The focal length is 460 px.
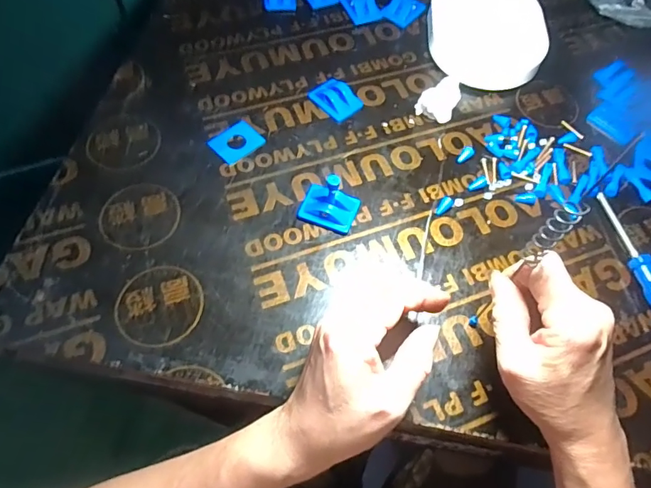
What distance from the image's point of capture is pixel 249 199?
0.393m

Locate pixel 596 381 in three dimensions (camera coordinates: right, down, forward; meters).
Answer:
(0.154, 0.078, 0.257)

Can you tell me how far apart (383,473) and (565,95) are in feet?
1.617

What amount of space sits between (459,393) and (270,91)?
32.4cm

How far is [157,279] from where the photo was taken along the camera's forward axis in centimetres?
35.5

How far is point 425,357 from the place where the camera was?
273mm

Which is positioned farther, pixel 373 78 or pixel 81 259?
pixel 373 78

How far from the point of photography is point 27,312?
34.0cm

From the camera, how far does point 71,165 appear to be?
403 millimetres

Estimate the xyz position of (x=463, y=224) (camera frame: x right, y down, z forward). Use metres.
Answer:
(0.118, -0.017, 0.387)

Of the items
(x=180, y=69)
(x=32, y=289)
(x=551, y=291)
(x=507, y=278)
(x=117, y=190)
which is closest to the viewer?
(x=551, y=291)

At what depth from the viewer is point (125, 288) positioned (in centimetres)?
35.0

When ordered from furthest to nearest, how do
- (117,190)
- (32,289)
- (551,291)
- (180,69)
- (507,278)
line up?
(180,69)
(117,190)
(32,289)
(507,278)
(551,291)

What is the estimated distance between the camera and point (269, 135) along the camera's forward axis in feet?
1.397

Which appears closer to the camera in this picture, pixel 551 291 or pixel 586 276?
pixel 551 291

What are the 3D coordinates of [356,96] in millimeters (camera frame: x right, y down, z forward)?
(30, -143, 446)

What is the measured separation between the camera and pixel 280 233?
0.378 meters

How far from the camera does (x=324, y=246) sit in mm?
374

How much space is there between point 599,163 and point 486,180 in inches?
4.42

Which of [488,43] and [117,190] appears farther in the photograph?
[488,43]

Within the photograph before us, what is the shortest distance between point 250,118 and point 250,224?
0.115 metres

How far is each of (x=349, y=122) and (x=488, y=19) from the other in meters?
0.193

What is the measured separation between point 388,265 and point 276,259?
0.090 metres
